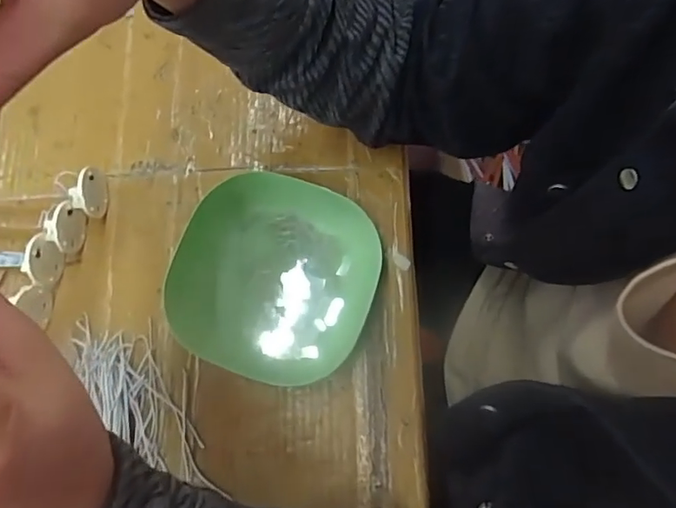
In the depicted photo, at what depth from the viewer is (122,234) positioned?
16.12 inches

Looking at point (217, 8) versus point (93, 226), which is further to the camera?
point (93, 226)

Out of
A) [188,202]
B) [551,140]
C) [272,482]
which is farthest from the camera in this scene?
[188,202]

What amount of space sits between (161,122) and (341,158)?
156mm

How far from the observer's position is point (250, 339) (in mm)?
371

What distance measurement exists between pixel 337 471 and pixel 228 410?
0.088 m

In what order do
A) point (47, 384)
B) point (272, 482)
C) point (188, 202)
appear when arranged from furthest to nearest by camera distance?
point (188, 202), point (272, 482), point (47, 384)

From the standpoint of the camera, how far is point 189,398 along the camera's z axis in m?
0.374

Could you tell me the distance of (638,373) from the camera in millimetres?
252

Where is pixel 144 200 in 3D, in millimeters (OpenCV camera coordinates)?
(-154, -43, 414)

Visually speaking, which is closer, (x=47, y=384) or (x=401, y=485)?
(x=47, y=384)

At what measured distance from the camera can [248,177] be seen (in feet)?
1.251

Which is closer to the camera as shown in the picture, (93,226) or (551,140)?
(551,140)

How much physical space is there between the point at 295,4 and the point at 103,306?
26.1 cm

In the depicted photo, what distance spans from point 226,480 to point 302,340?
10.8cm

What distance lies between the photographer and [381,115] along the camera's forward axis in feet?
1.149

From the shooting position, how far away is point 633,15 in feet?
0.799

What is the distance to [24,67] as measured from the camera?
16.0 cm

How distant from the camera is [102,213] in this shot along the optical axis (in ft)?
1.334

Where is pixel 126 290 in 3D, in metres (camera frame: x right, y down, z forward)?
(-0.161, 0.028, 0.396)

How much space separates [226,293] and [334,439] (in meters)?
0.130

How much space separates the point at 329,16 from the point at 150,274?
0.764 feet

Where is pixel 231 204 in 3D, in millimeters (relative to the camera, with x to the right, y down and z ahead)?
(-79, -36, 385)
